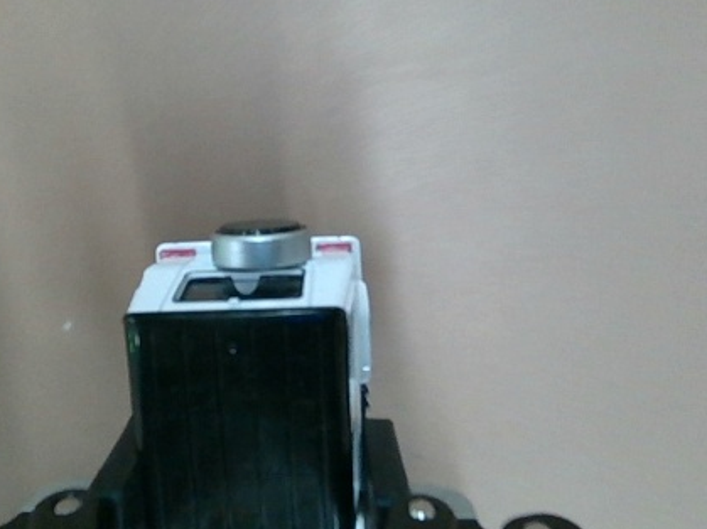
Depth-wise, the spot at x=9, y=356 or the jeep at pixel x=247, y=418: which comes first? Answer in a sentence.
Of the spot at x=9, y=356 and the jeep at pixel x=247, y=418, the camera is closer to the jeep at pixel x=247, y=418.
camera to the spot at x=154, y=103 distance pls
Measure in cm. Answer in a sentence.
The spot at x=154, y=103 has a depth from the camera of 23.7 centimeters.
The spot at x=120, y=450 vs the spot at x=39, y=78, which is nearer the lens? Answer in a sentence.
Looking at the spot at x=120, y=450 and the spot at x=39, y=78, the camera sits closer to the spot at x=120, y=450.
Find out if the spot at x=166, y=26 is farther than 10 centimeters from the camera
yes
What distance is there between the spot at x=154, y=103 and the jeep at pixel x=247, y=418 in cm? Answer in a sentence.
The straight-line distance between the spot at x=154, y=103 and the jeep at pixel x=247, y=418 is 15.0 centimeters.
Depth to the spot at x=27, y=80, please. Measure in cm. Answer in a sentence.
The camera sees the spot at x=27, y=80 at a depth of 23.4 centimeters.
